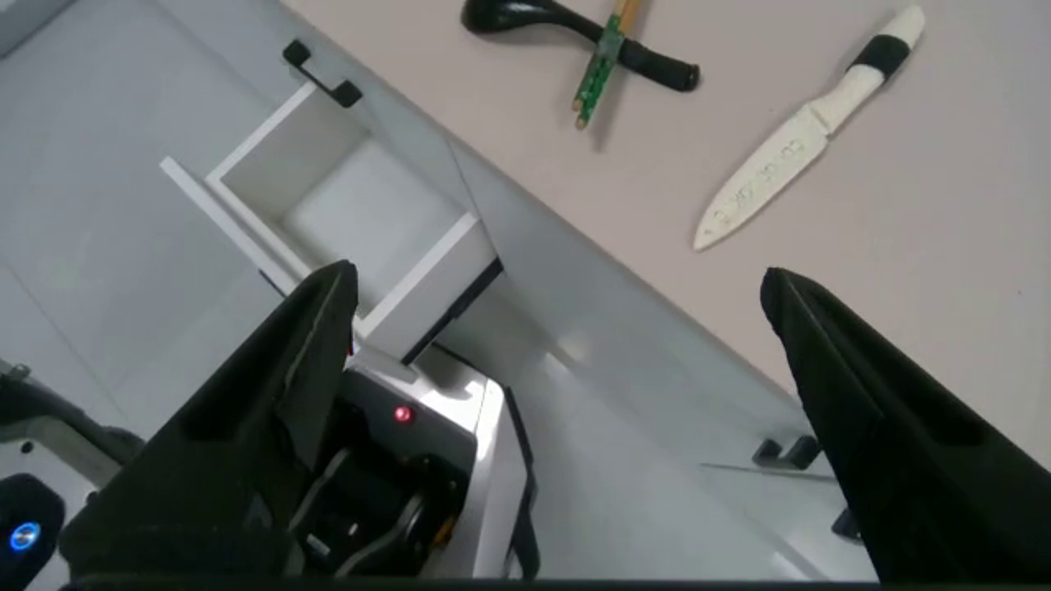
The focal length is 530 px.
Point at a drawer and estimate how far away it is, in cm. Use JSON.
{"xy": [316, 197], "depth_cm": 78.7}
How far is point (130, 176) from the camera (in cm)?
132.3
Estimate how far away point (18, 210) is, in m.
1.347
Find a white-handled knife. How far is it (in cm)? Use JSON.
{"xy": [797, 142], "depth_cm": 31.8}
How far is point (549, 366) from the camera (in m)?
1.032
